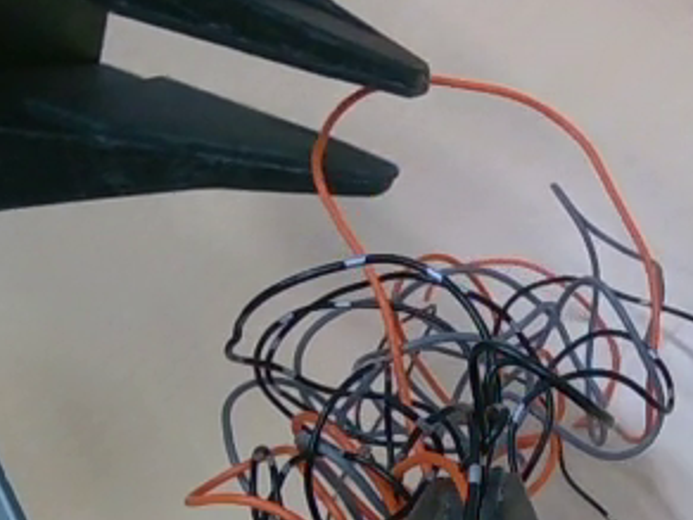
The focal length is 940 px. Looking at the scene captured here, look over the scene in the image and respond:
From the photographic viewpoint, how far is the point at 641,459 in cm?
27.3

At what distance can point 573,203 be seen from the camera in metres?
0.330

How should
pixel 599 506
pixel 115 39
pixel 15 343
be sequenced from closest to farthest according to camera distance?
pixel 599 506, pixel 15 343, pixel 115 39

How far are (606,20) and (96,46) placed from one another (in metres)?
0.204

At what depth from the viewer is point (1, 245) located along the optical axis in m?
0.482

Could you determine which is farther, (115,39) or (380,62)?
(115,39)

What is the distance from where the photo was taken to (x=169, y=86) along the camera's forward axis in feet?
0.765

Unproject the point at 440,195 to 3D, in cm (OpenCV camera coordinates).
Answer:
(3.6, -2.4, 36.1)

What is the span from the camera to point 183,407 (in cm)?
37.6

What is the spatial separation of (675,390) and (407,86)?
140 mm

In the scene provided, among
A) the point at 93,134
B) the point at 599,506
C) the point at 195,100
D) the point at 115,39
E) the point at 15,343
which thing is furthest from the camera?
the point at 115,39

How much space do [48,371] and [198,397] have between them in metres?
0.085

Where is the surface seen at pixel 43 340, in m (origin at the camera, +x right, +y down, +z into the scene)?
(-0.130, 0.037, 0.435)

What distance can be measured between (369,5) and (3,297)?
0.699ft

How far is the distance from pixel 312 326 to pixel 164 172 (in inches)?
6.40

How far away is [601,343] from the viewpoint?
296 millimetres

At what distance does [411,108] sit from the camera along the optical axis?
1.278 feet

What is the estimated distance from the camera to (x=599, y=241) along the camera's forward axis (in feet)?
1.039

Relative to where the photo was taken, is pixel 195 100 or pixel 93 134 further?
pixel 195 100

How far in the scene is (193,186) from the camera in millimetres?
203

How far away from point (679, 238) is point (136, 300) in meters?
0.230

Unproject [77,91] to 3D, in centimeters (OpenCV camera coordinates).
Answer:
(-5.5, -3.4, 21.3)
